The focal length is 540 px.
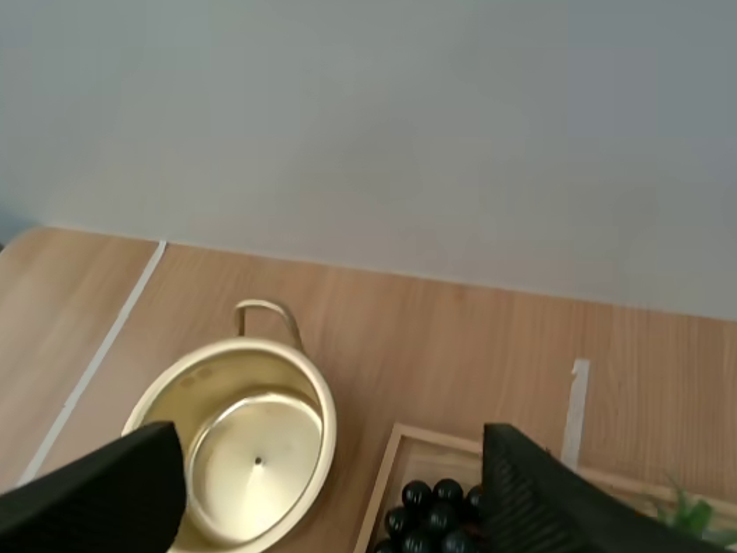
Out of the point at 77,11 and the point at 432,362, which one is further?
the point at 432,362

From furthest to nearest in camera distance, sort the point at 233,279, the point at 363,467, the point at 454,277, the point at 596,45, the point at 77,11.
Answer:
1. the point at 233,279
2. the point at 454,277
3. the point at 363,467
4. the point at 77,11
5. the point at 596,45

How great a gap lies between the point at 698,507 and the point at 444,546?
14.5cm

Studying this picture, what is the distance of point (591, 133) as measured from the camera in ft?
1.035

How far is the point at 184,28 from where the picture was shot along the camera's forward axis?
0.347m

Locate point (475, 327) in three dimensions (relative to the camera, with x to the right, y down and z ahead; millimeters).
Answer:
(93, 45, 468)

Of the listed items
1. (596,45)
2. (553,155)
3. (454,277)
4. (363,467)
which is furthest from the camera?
(454,277)

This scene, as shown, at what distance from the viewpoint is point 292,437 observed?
0.442 meters

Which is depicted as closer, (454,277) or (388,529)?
(388,529)

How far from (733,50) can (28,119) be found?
1.743ft

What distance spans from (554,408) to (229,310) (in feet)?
1.043

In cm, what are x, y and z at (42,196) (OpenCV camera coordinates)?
(-36.2, -8.9, 61.8)

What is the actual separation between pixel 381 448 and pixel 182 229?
0.320 metres

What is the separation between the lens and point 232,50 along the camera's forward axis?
351mm

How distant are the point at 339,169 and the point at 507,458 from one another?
0.345 meters

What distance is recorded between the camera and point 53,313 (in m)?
0.592

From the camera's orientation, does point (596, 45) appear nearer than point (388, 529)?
Yes

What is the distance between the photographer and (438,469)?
0.397 meters

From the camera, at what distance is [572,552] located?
0.067 metres

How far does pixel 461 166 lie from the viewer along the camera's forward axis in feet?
1.223

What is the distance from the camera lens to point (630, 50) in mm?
267

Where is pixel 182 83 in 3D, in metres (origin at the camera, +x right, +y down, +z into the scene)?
(-0.131, -0.136, 0.391)

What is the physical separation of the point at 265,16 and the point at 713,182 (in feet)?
0.926
